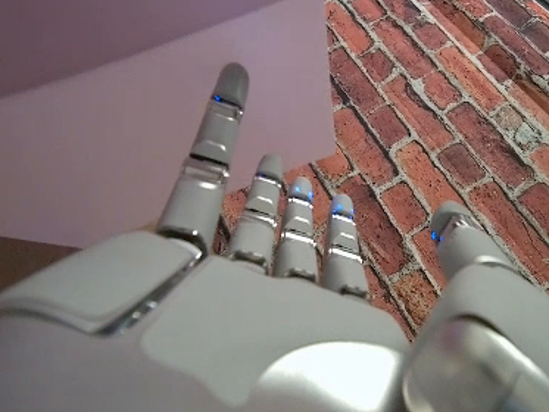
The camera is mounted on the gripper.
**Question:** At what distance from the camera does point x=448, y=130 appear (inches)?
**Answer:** 24.0 in

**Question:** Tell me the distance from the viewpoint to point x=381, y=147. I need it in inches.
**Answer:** 25.1 in

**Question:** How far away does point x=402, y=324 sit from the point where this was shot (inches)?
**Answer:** 20.5 in

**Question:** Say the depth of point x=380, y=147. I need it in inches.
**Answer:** 25.2 in

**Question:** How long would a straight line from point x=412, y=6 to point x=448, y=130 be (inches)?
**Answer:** 13.4 in

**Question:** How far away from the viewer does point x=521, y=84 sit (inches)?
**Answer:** 23.5 in

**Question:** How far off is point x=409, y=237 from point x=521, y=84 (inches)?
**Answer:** 15.6 in

